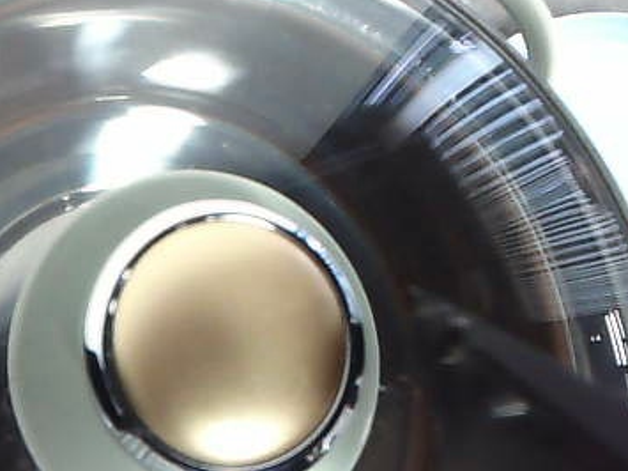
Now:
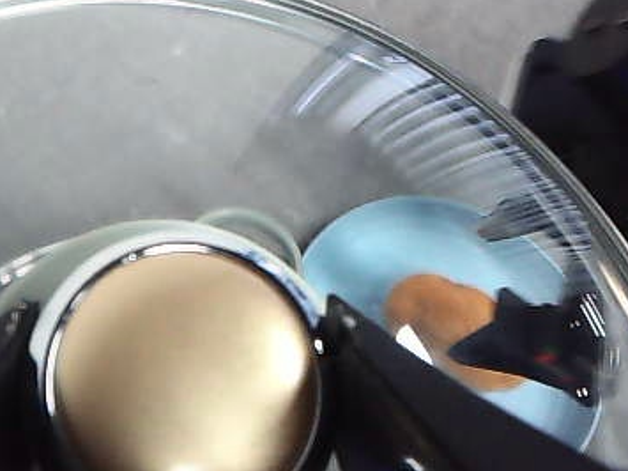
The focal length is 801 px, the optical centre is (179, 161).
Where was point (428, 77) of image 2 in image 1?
moved
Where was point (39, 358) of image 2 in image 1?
moved
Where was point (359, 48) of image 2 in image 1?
moved
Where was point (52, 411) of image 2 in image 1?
moved
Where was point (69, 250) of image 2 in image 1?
moved
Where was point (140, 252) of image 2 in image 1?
moved
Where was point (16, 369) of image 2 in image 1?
on the gripper
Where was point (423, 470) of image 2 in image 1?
on the gripper
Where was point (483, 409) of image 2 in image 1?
on the gripper
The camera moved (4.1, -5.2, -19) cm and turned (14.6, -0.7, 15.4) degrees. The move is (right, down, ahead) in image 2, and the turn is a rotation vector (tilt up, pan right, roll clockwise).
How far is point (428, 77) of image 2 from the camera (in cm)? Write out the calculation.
Same point in image 1: it moved, so can't triangulate
Depth ≈ 22.1 cm
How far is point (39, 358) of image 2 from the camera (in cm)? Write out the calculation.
Same point in image 1: it moved, so can't triangulate
Depth ≈ 11.0 cm
